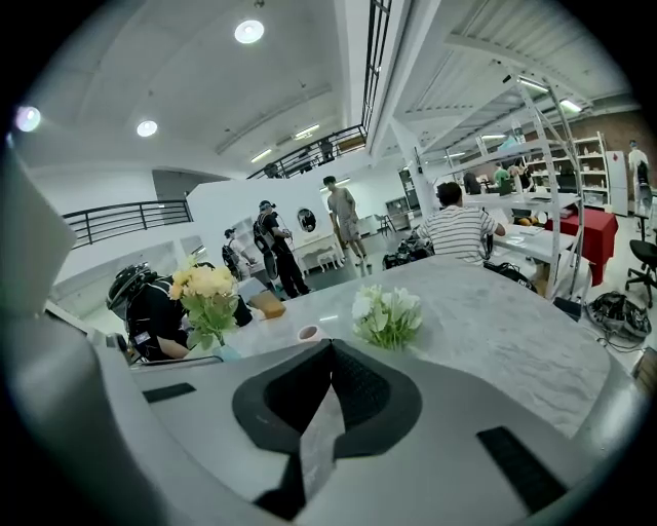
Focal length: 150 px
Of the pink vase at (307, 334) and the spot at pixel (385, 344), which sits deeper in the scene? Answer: spot at pixel (385, 344)
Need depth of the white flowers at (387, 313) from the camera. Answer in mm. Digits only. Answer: 259
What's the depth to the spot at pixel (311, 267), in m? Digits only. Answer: 3.490
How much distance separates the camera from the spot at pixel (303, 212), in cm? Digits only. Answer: 348.4
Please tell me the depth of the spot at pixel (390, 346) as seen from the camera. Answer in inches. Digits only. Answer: 10.4
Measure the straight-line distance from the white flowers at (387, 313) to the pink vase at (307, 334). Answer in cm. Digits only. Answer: 14.2
